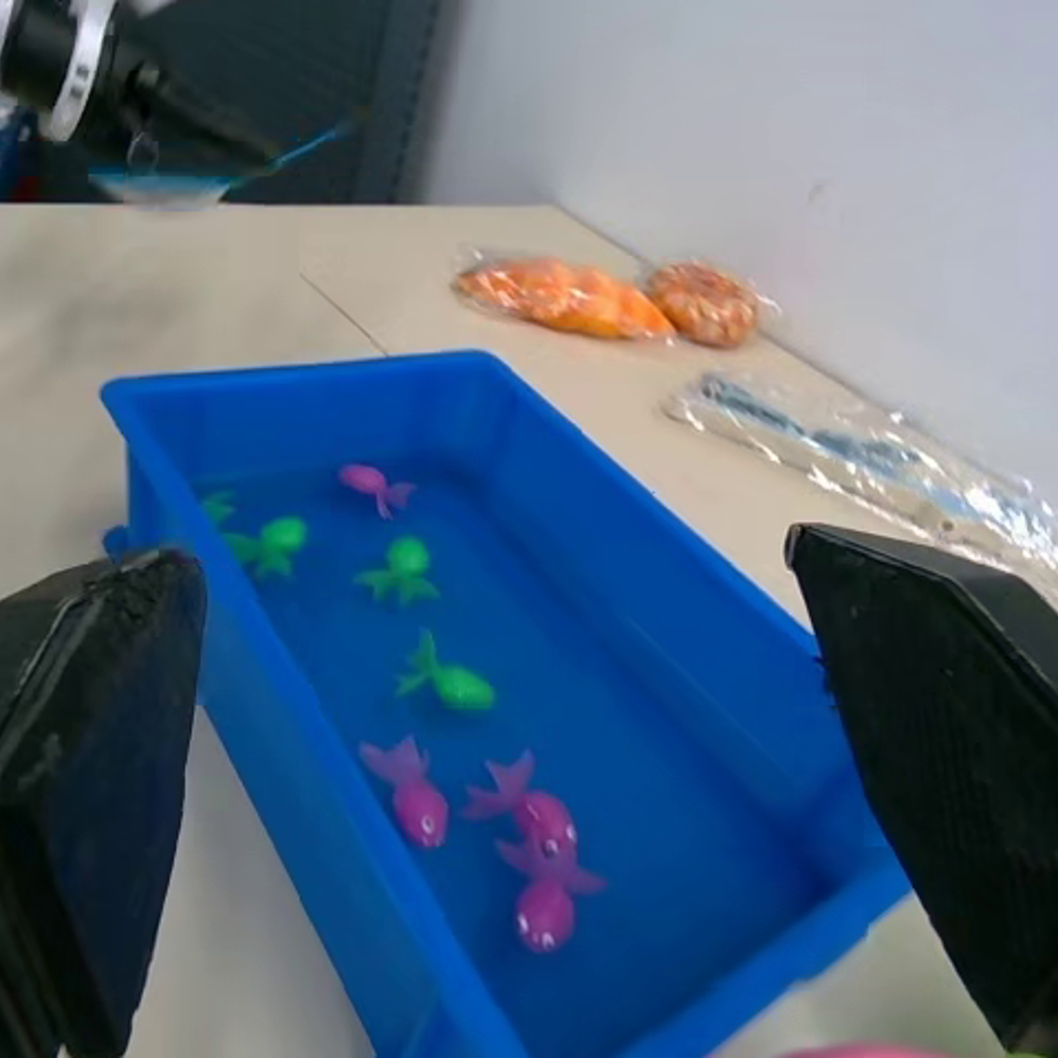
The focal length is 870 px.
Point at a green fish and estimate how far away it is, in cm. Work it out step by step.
Pixel: (457, 684)
Endpoints: (410, 662), (485, 682)
Apparent span = sqrt((485 - 410)**2 + (682 - 662)**2) = 78 px
True span ~ 3.0 cm
Distance from the camera = focal length * true span / apparent span = 870 * 3.0 / 78 = 33.5 cm
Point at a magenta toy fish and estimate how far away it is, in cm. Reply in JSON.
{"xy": [424, 814], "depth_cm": 27.6}
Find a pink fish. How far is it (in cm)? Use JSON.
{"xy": [545, 825], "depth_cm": 28.4}
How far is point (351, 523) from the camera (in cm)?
39.4
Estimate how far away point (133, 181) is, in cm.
40.6
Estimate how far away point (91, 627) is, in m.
0.070
